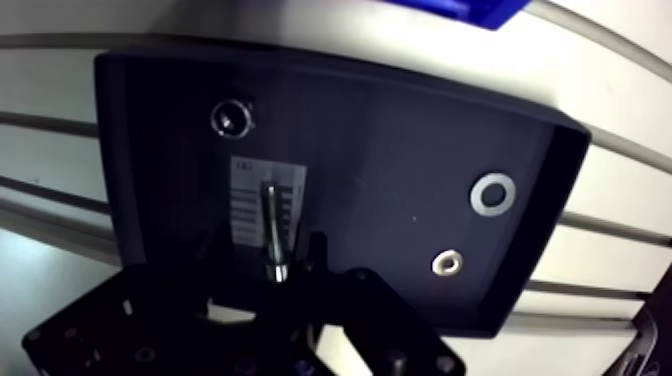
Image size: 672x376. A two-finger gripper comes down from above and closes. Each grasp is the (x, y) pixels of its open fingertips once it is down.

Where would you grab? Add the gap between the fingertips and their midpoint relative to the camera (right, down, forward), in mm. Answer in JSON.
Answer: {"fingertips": [[220, 84], [255, 141]], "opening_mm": 30, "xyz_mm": [-41, -37, 161]}

